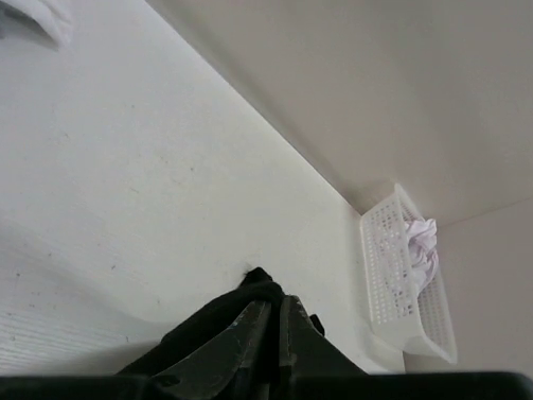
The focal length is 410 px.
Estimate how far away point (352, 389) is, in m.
0.033
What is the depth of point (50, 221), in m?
0.324
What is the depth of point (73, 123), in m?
0.367
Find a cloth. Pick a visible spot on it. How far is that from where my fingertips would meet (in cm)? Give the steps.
Where the fingertips would meet: pixel (275, 304), depth ≈ 14.9 cm
Cloth: pixel (420, 231), depth ≈ 95.6 cm
Forward = object depth − fingertip depth = 95.6 − 14.9 = 80.7 cm
Right of the fingertips ≈ 30.9 cm
Down from the fingertips ≈ -7.8 cm
Distance = √(forward² + right² + down²) = √(80.7² + 30.9² + (-7.8)²) = 86.8 cm
